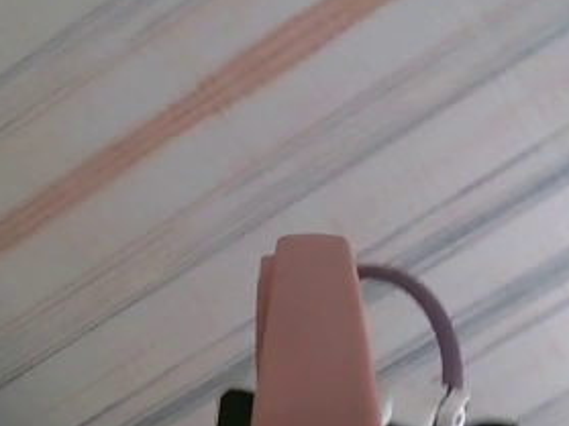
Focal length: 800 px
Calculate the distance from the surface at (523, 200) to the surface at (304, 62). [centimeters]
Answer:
23.2 cm
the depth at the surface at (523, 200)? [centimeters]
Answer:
71.7 cm
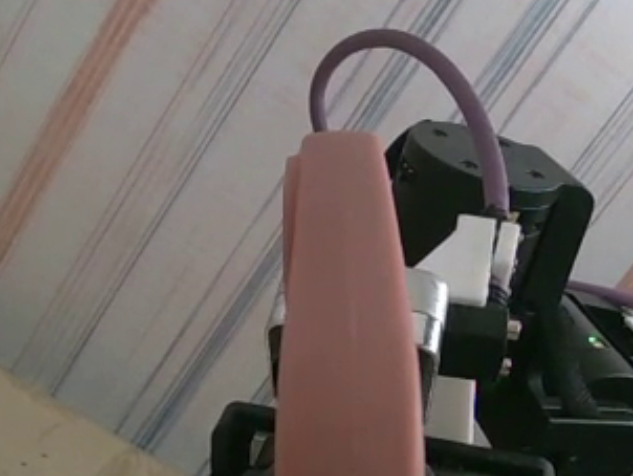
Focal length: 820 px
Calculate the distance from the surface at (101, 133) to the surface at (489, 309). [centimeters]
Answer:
59.8 cm
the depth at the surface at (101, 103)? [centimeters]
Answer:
73.4 cm
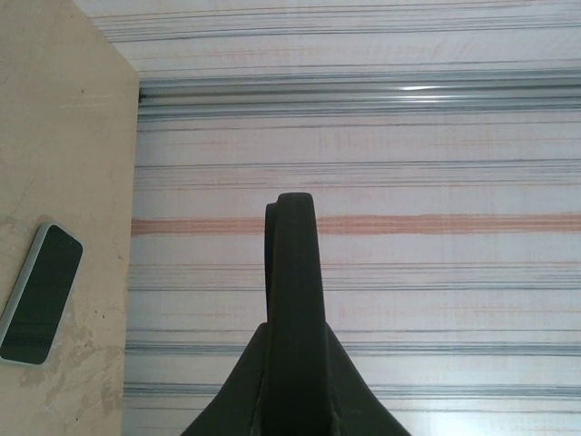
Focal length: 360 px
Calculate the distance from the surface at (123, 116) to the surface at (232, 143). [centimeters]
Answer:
19.8 cm
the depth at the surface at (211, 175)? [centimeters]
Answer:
68.7 cm
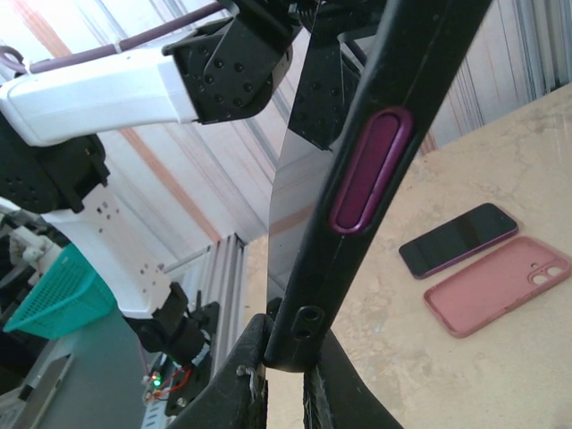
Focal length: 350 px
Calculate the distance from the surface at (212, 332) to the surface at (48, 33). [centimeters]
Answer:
59.9 cm
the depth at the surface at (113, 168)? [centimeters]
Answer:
75.5 cm
